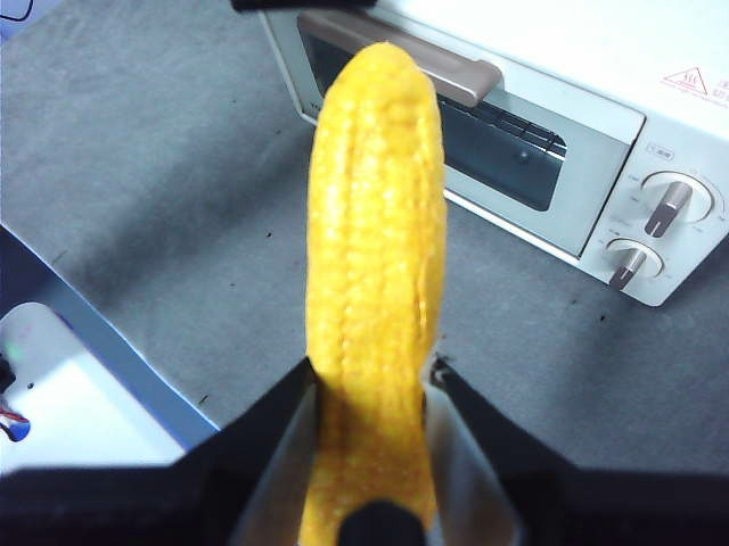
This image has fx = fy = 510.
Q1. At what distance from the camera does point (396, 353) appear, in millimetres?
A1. It's about 114 millimetres away.

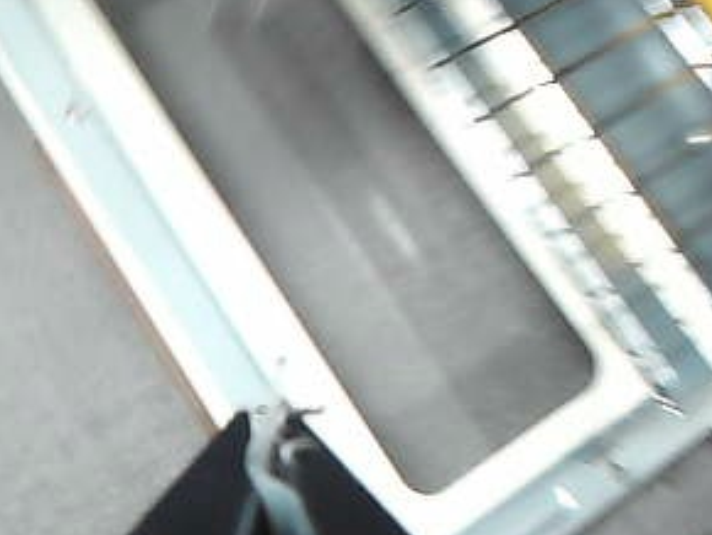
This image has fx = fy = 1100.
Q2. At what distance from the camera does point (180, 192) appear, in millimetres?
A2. It's about 373 millimetres away.

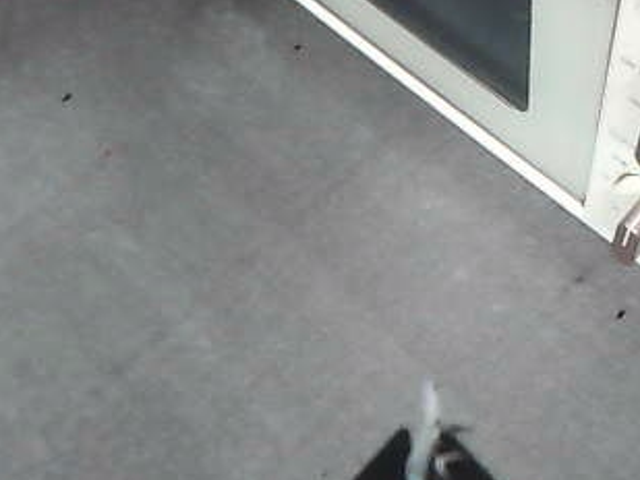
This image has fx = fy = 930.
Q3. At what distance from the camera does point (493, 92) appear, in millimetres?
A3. It's about 390 millimetres away.

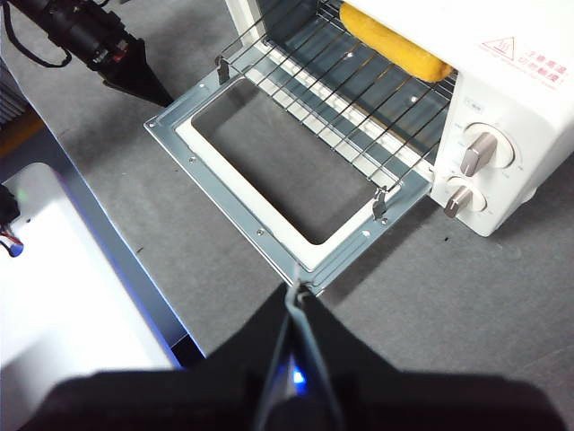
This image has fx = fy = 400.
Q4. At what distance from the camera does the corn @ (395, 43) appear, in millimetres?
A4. It's about 373 millimetres away.

